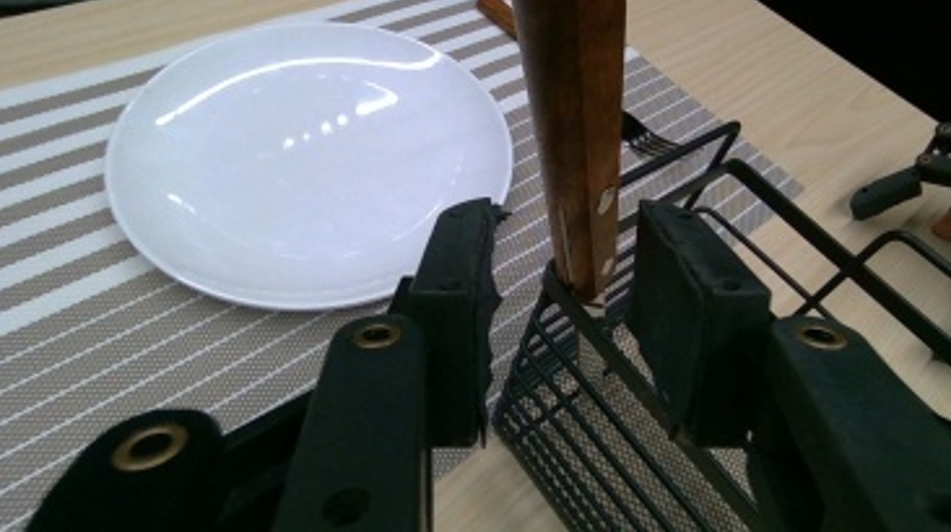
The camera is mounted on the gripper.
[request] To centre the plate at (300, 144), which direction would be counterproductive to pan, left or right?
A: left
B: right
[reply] B
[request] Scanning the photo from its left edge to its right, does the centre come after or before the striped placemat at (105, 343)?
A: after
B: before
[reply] A
